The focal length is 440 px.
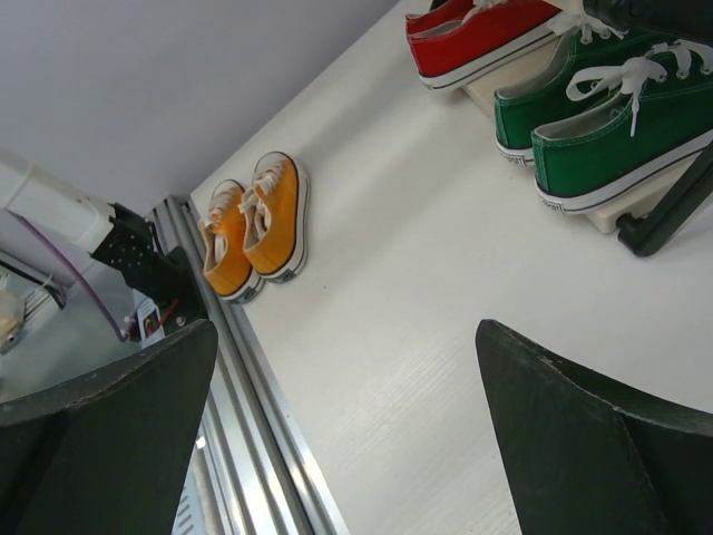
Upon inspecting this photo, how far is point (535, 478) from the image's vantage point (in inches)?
4.08

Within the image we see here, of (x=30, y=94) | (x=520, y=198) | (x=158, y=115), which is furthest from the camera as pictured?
(x=158, y=115)

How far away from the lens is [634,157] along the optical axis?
335 mm

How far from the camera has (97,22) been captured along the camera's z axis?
0.706 m

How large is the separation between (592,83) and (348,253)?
302 mm

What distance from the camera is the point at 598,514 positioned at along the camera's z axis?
3.06 inches

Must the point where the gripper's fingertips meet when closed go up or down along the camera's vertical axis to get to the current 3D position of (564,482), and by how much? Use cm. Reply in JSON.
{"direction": "down", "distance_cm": 2.4}

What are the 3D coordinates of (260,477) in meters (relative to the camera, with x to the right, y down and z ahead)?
(-0.094, 0.202, 0.424)

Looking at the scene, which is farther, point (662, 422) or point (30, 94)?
point (30, 94)

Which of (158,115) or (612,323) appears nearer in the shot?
(612,323)

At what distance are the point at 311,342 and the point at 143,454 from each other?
391 mm

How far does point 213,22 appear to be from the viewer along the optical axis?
2.551 ft

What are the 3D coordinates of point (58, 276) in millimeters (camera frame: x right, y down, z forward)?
(-614, 12, 890)

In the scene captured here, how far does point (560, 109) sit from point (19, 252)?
95.2cm

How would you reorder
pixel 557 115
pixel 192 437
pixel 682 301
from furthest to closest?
1. pixel 557 115
2. pixel 682 301
3. pixel 192 437

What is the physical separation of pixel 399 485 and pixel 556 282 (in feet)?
0.711

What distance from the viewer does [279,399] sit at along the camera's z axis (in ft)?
1.532

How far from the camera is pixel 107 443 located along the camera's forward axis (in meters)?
0.083

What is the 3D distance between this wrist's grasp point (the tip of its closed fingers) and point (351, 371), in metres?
0.300

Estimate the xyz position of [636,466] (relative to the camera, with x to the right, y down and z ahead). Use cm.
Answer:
(4.4, 3.0, 6.7)

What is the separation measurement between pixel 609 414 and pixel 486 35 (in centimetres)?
54.1

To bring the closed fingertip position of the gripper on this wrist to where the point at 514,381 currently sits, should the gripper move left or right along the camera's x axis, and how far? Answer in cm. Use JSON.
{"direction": "right", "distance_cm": 4.6}

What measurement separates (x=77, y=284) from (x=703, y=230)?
3.324ft

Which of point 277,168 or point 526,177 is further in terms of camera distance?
point 277,168

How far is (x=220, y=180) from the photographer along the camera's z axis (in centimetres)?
82.8

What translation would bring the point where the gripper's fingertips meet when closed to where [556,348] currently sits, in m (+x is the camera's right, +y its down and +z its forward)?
(0.164, 0.042, 0.199)

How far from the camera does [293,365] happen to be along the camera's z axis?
18.96 inches
